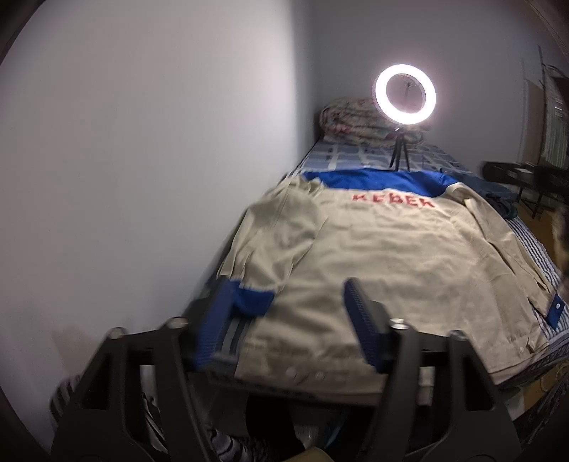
The 3D distance between the point at 278,167 and the point at 111,191 comes to 0.620 metres.
The 3D distance between the point at 329,109 and the point at 180,322 comes to 1.469 metres.
The 3D distance between the point at 295,139 and the point at 355,105 comes to 0.625 metres.
From the lens, the point at 355,105 is about 1.213 metres away.
In terms of distance to the camera, between the point at 111,191 and the point at 329,109 the larger belongs to the point at 329,109.
Of the two, the point at 295,139 and the point at 180,322, the one nearest the camera is the point at 180,322.
From the lens, the point at 278,167 is about 0.761 metres away.
